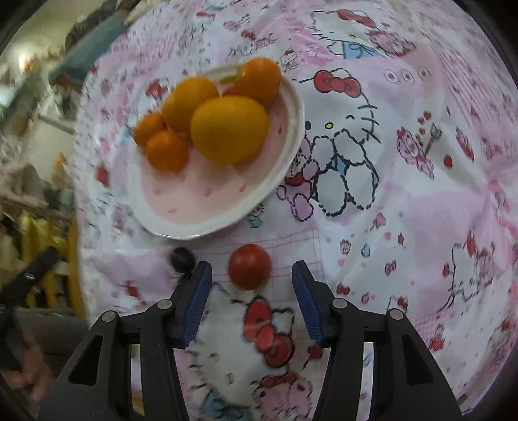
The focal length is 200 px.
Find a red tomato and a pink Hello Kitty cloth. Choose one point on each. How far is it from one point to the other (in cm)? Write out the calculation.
Red tomato: pixel (251, 262), depth ≈ 13.0 cm
Pink Hello Kitty cloth: pixel (396, 199), depth ≈ 11.1 cm
Gap in the image plane ≈ 10.9 cm
Depth gap = 13.0 − 11.1 = 1.9 cm
Distance = √(gap in the image plane² + depth gap²) = √(10.9² + 1.9²) = 11.1 cm
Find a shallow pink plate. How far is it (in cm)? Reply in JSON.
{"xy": [191, 203], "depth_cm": 18.0}
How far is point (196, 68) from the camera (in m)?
0.21
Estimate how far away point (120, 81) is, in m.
0.29
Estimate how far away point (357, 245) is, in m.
0.12
